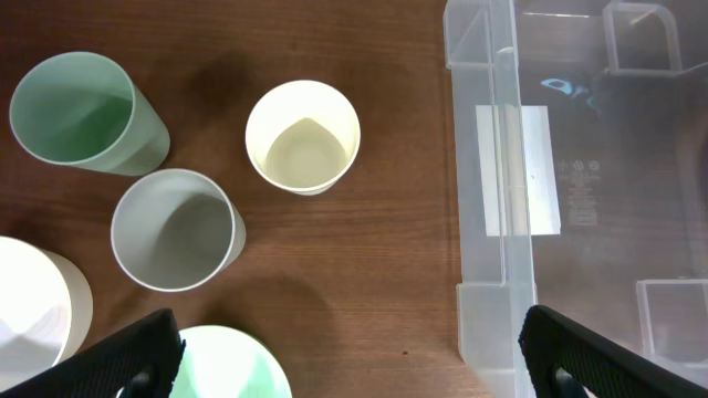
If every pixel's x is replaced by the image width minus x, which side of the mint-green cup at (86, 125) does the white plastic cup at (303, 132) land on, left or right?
left
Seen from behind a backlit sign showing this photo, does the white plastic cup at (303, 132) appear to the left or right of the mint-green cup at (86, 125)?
left
